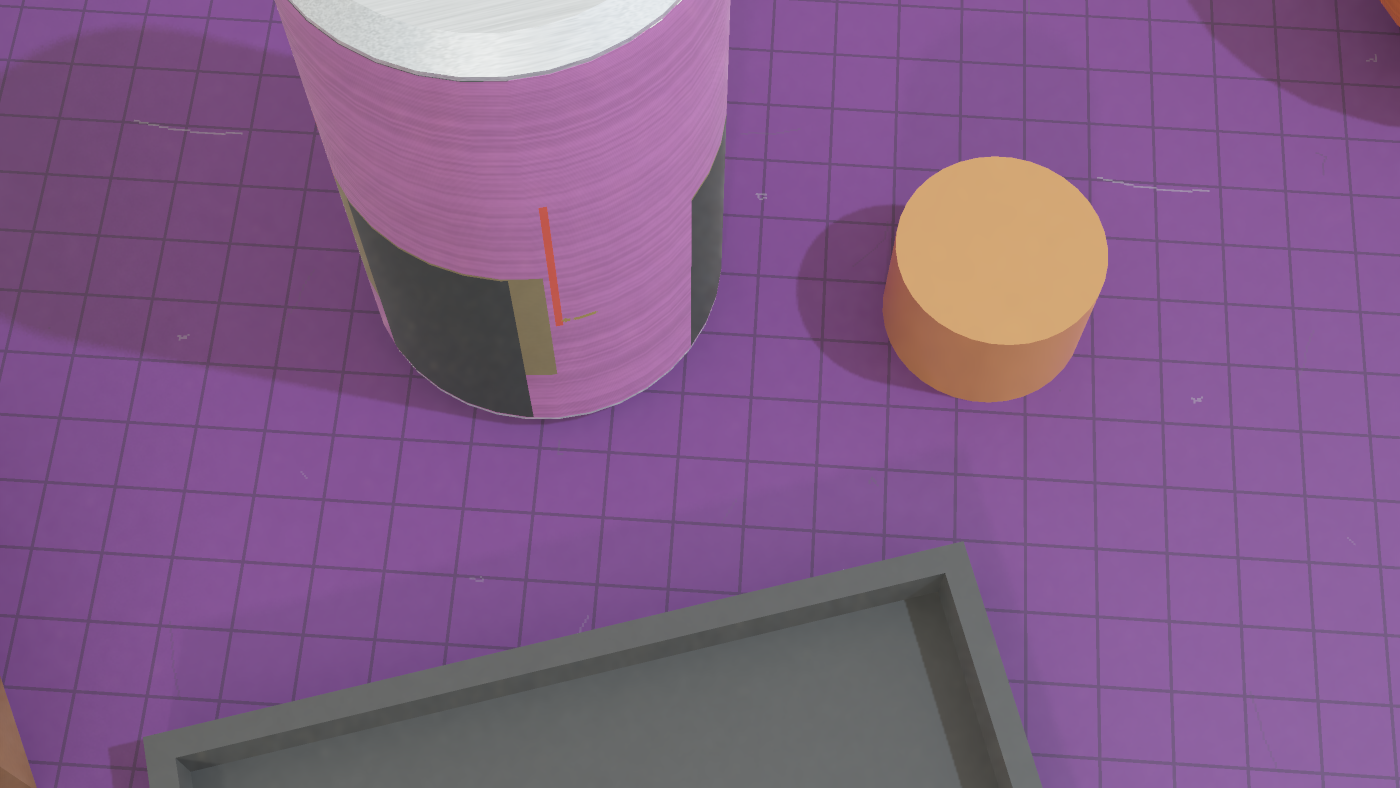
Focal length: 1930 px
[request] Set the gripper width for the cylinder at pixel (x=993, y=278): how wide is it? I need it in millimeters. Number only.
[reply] 37
